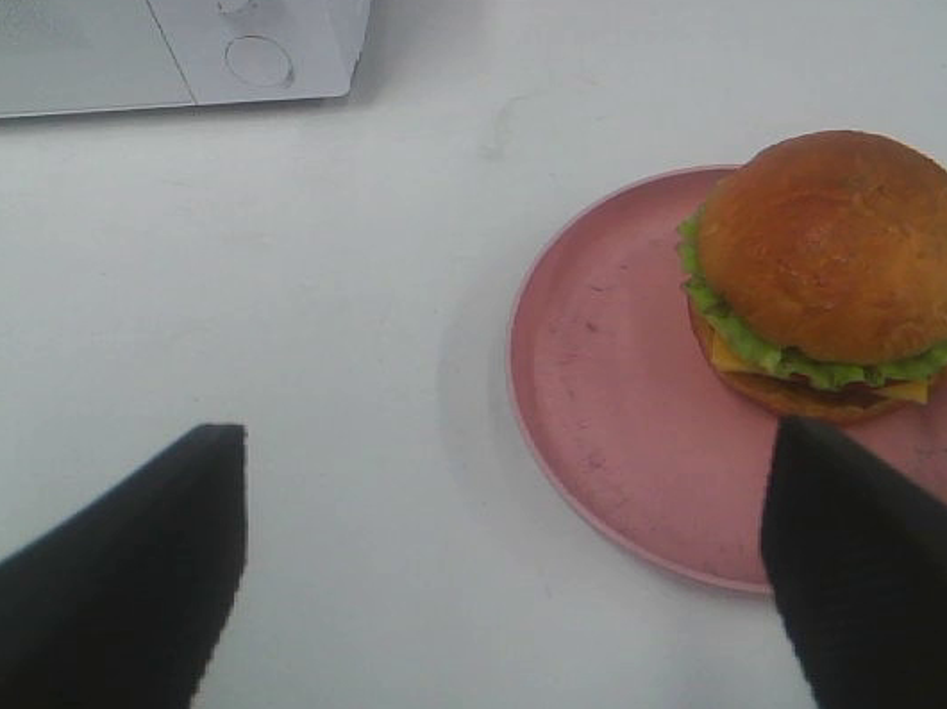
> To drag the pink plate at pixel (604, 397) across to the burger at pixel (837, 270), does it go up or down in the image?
Up.
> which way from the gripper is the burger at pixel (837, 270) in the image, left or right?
Right.
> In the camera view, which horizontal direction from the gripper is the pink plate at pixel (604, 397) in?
Right.
